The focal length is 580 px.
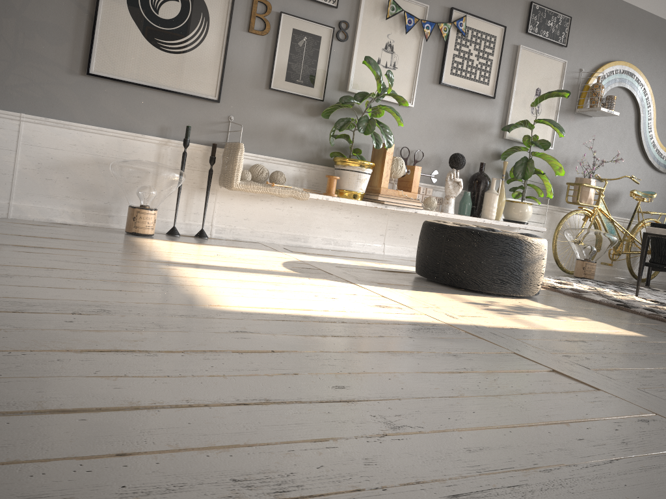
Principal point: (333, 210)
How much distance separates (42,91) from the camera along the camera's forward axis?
3.31m

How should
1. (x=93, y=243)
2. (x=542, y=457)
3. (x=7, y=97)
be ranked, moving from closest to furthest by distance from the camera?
(x=542, y=457) → (x=93, y=243) → (x=7, y=97)

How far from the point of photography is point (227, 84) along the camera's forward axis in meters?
3.80

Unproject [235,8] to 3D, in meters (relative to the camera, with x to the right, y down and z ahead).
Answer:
(-0.64, -1.32, 3.78)

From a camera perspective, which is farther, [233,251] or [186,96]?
[186,96]

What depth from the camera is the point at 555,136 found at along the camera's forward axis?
521 centimetres

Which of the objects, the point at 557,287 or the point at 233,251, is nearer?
the point at 233,251

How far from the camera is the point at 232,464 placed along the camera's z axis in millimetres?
851

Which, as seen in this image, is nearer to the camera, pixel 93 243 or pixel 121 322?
pixel 121 322

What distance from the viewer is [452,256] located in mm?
3100

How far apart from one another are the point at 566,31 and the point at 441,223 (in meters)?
2.91

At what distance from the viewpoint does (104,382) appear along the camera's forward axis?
1.08 m

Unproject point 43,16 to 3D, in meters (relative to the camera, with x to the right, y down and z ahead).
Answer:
(-1.65, -1.11, 3.28)

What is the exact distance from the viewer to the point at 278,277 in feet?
8.54

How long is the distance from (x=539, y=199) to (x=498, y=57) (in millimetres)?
1332

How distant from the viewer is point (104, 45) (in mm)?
3417

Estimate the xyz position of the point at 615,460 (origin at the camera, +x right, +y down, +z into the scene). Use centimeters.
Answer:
(53, 47, 108)

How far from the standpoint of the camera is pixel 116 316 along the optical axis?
156 cm

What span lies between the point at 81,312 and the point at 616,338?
2018mm

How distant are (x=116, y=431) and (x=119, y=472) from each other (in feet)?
0.41

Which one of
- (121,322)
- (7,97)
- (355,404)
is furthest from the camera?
(7,97)

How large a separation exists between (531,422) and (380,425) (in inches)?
14.3

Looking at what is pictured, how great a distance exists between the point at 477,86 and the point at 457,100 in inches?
8.8
